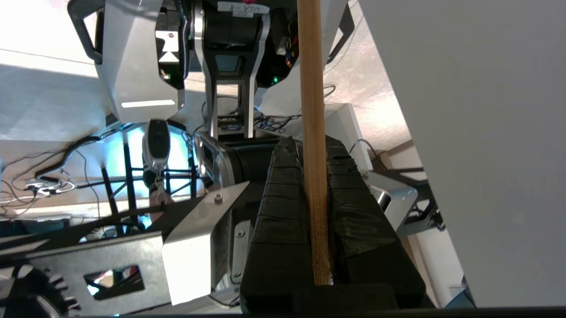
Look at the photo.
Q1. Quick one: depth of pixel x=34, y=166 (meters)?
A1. About 1.422 m.

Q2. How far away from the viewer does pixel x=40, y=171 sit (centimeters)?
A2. Maybe 147.9 cm.

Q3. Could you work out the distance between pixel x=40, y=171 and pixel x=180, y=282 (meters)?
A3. It comes to 1.604 m.

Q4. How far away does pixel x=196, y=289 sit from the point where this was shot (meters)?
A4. 0.370 m or so.

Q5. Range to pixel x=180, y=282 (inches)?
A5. About 13.8 in from the camera.

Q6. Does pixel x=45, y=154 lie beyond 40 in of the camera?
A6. Yes.

